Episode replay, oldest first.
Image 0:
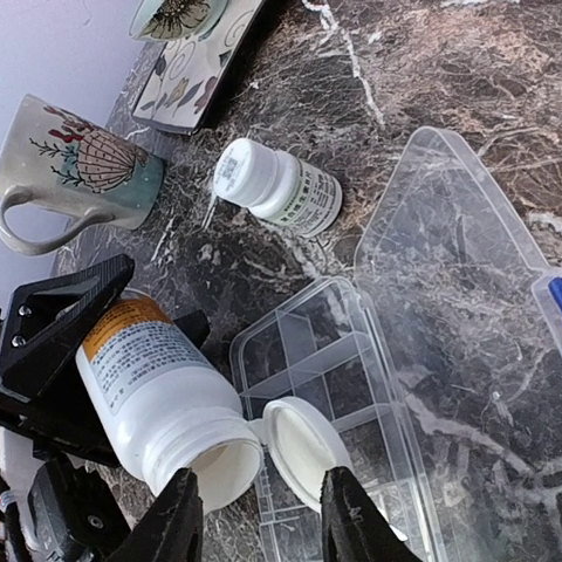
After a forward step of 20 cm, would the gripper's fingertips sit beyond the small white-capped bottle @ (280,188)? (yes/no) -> yes
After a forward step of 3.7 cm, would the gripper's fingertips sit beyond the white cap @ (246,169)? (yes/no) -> no
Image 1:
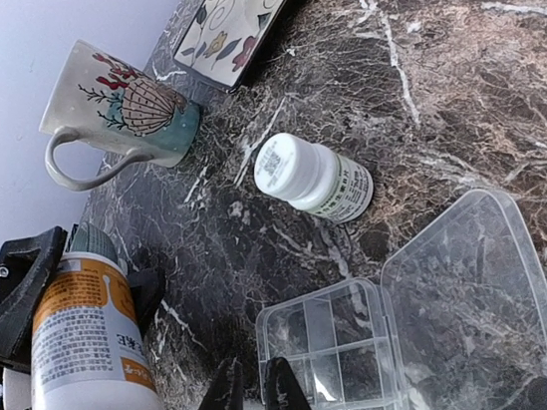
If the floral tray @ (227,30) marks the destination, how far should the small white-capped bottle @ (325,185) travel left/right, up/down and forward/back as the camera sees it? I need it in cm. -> left 5.4, then up 16.4, then forward 18.4
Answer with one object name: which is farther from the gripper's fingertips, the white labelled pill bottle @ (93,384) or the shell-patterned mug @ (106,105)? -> shell-patterned mug
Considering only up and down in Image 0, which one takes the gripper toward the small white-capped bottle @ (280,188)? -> up
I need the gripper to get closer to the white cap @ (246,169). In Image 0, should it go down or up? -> up
